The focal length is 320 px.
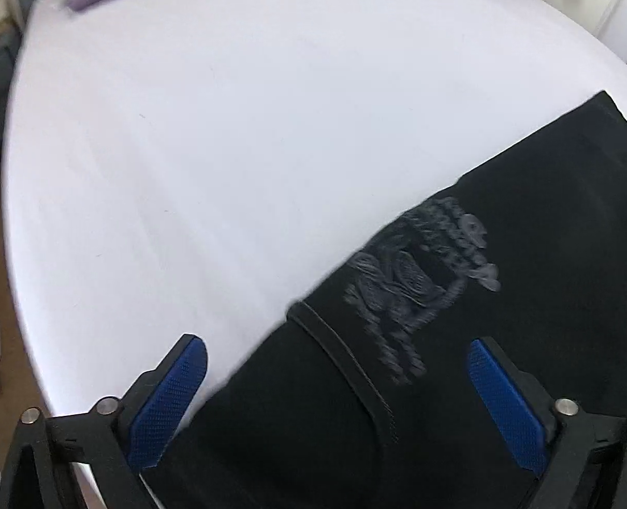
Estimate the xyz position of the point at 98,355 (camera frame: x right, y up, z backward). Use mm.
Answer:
(-139, -65, -167)

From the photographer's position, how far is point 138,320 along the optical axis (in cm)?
17.9

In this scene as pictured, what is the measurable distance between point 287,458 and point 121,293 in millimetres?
145

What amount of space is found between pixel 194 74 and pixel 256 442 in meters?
0.344

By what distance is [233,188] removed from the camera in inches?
9.10

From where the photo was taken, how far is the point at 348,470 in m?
0.148

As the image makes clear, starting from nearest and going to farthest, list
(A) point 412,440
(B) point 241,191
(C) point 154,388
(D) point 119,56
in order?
1. (C) point 154,388
2. (A) point 412,440
3. (B) point 241,191
4. (D) point 119,56

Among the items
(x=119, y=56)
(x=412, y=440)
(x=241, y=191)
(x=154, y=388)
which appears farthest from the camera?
(x=119, y=56)

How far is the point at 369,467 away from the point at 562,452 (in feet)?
0.424

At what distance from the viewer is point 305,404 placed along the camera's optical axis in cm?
16.6

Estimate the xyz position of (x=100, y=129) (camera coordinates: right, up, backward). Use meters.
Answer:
(-0.216, 0.122, -0.253)

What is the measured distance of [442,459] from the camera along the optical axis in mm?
148

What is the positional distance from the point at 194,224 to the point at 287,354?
10.7cm

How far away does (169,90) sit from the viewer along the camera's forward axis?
11.10 inches

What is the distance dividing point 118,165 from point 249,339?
188mm

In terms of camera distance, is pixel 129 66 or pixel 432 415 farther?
pixel 129 66

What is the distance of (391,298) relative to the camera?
191mm

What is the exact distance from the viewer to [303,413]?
0.537 ft

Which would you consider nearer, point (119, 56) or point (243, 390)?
point (243, 390)

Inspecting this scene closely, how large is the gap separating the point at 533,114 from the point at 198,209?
41.4 cm

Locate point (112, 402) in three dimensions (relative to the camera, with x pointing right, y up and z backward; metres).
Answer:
(-0.057, -0.041, -0.071)

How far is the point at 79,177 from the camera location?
0.742 ft
